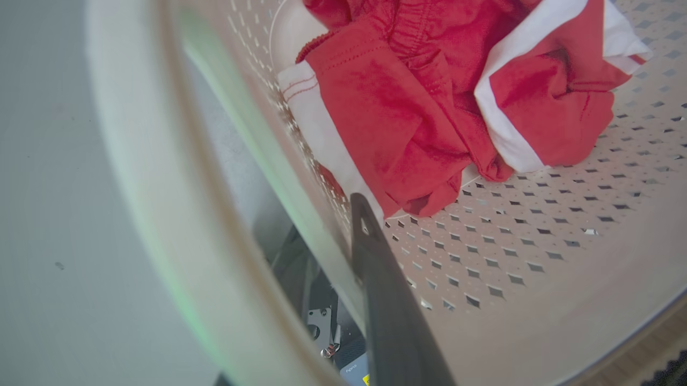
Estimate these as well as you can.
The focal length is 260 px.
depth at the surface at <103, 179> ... 14 in
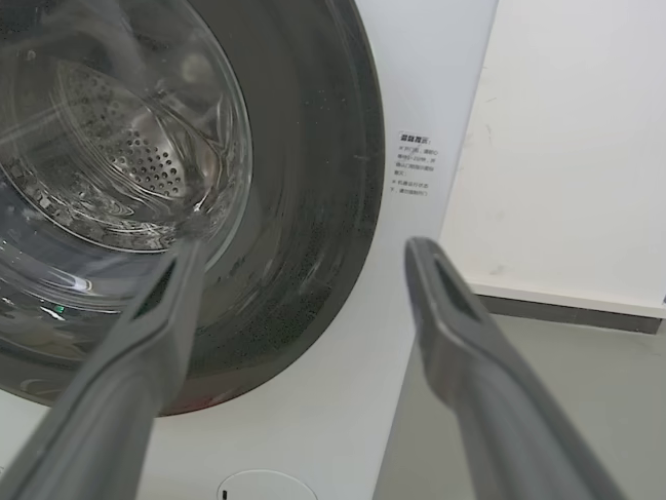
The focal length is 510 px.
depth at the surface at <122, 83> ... 16 in
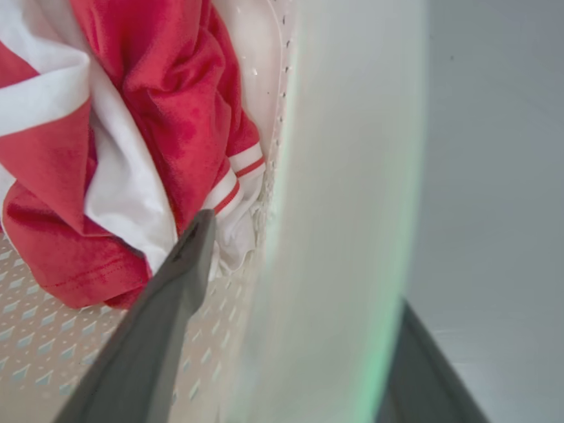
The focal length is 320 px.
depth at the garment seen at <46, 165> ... 6 in
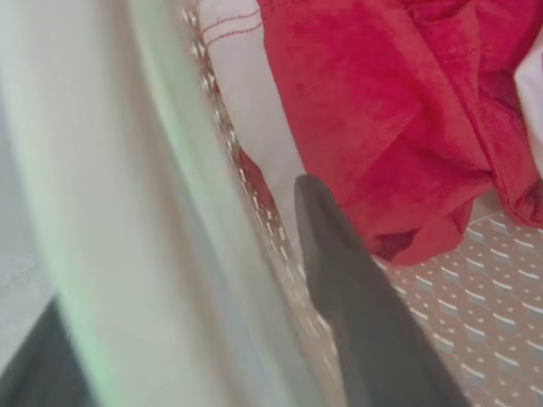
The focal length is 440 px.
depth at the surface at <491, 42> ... 7 in
